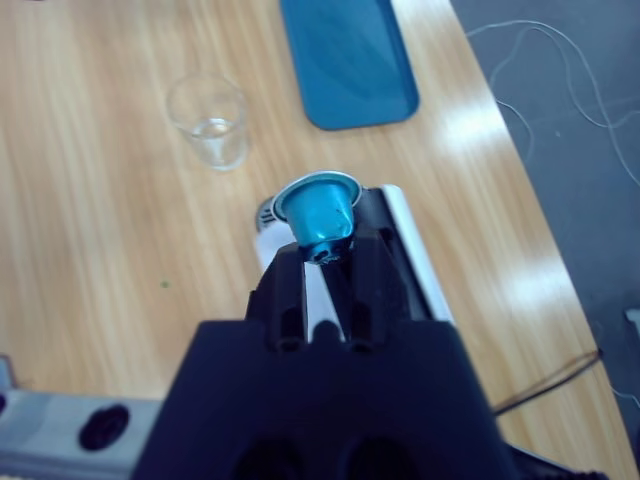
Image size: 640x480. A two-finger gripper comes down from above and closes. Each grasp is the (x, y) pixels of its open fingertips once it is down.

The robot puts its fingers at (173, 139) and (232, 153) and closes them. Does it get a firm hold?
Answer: No

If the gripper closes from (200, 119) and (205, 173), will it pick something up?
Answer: Yes

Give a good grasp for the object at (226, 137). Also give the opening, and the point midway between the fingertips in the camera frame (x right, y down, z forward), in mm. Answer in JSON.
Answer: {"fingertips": [[207, 130], [213, 169]], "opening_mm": 47, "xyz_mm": [-128, -114, 325]}

